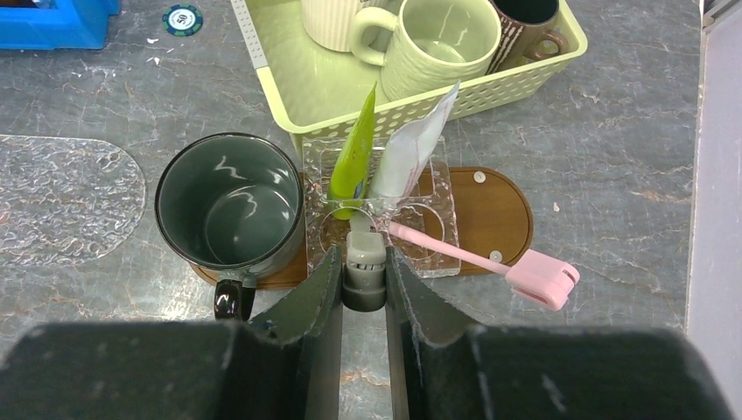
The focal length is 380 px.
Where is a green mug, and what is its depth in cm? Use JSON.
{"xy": [444, 43], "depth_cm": 40.3}
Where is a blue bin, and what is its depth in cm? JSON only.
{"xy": [70, 25], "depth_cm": 32.3}
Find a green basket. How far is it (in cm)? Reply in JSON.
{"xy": [318, 80], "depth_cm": 39.1}
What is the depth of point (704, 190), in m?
0.416
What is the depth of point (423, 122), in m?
0.199
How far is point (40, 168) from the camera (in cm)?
33.7
